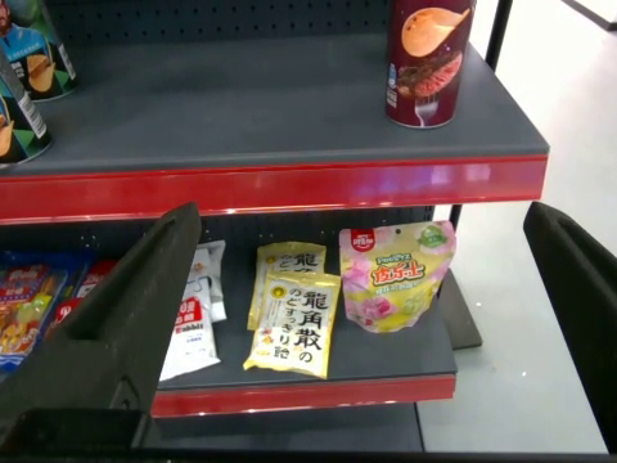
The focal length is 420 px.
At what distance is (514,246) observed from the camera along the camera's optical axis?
1602 mm

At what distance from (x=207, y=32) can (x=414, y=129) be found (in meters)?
0.34

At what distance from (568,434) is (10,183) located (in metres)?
1.37

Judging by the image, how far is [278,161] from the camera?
1.150ft

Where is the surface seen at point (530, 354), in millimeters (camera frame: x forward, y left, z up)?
(1281, -695, -386)

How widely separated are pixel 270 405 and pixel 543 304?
3.665 ft

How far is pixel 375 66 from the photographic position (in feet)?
1.63

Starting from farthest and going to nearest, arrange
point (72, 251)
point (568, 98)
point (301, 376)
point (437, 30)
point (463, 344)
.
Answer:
point (568, 98) > point (463, 344) > point (72, 251) > point (301, 376) > point (437, 30)

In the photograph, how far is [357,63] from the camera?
50.6 cm

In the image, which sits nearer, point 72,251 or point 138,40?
point 138,40

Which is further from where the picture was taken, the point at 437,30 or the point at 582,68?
the point at 582,68

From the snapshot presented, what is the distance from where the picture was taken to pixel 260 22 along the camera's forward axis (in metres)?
0.56

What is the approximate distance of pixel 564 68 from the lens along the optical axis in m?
2.49

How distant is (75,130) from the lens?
1.333 feet

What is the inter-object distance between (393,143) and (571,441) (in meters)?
1.16

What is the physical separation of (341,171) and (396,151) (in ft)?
0.17

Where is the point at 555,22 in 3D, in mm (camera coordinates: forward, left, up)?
(2924, -1783, 1507)

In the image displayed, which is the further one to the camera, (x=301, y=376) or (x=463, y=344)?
(x=463, y=344)

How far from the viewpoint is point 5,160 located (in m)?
0.36

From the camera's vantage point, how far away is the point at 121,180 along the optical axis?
354mm

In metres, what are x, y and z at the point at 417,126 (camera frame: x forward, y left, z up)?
(0.380, -0.099, 0.096)

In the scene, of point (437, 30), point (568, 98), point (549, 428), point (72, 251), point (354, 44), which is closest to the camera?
point (437, 30)

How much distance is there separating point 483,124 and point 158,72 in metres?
0.37
